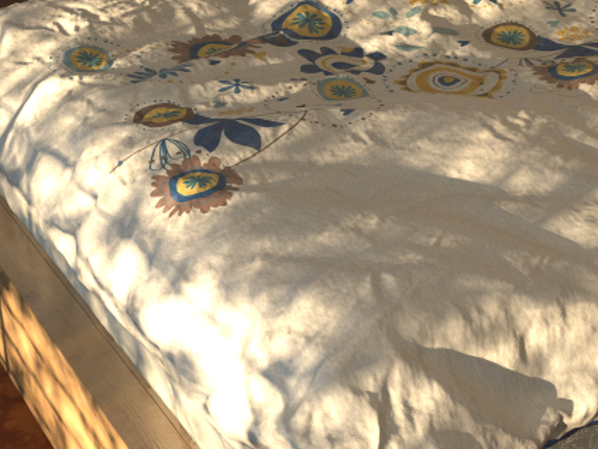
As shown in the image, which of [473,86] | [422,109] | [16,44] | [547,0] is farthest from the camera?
[547,0]

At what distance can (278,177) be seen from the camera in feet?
6.39

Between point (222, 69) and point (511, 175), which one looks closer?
point (511, 175)

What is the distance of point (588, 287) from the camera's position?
5.62 feet

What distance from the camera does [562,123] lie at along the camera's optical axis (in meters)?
2.05

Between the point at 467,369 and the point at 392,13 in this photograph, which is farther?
the point at 392,13

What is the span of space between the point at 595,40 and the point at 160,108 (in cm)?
89

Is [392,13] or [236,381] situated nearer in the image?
[236,381]

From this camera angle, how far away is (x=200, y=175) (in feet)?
6.40

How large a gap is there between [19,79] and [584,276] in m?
1.17

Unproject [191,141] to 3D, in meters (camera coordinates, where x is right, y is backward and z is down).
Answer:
(-0.18, -2.03, -0.14)

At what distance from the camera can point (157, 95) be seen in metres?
2.20

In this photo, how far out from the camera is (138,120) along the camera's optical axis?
2.14 m

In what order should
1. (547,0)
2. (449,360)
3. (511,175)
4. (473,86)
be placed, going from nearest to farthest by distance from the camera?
(449,360) < (511,175) < (473,86) < (547,0)

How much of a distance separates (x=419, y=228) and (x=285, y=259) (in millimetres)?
200

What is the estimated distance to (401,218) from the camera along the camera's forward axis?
5.94ft

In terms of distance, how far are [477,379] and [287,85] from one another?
810 millimetres

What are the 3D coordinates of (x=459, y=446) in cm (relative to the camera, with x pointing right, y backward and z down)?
(19, -152, 26)

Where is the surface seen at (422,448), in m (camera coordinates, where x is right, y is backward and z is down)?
(0.14, -1.50, 0.26)

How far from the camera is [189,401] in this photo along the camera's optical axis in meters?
1.86

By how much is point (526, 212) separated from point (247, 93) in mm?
599

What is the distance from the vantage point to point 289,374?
1.59 metres

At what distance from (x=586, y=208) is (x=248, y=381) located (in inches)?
22.7
